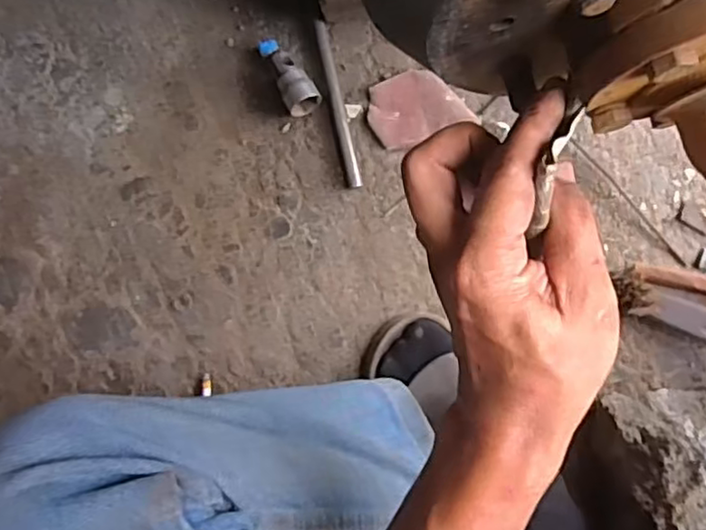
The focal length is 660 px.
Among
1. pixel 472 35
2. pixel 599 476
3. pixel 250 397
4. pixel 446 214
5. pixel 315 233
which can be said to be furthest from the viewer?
pixel 315 233

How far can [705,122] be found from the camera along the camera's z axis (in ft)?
0.761

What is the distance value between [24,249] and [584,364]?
632 mm

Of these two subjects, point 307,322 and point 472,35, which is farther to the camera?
point 307,322

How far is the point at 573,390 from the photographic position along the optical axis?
27.3 cm

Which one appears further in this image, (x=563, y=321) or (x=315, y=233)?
(x=315, y=233)

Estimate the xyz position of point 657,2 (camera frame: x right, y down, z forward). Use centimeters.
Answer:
(10.3, -8.8, 20.9)

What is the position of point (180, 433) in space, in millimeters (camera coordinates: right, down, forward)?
(-93, 90, 374)

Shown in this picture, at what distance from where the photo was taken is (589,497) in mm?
596

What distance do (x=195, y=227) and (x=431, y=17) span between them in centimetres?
50.3

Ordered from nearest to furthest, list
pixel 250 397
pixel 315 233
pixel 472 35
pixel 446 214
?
1. pixel 472 35
2. pixel 446 214
3. pixel 250 397
4. pixel 315 233

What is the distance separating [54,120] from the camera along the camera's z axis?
71.5 cm

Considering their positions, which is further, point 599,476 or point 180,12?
point 180,12

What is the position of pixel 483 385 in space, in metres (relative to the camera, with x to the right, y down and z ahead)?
(0.057, 0.051, 0.285)

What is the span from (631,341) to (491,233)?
0.435 meters

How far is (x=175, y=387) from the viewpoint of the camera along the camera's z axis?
0.699m

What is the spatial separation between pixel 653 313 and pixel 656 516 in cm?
17.9

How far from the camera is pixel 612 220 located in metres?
0.640

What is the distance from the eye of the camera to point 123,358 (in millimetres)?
706

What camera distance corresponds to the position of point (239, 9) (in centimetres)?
69.3

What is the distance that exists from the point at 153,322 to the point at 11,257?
170 millimetres

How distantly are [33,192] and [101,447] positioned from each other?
1.504 feet

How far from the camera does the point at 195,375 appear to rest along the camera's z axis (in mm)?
699
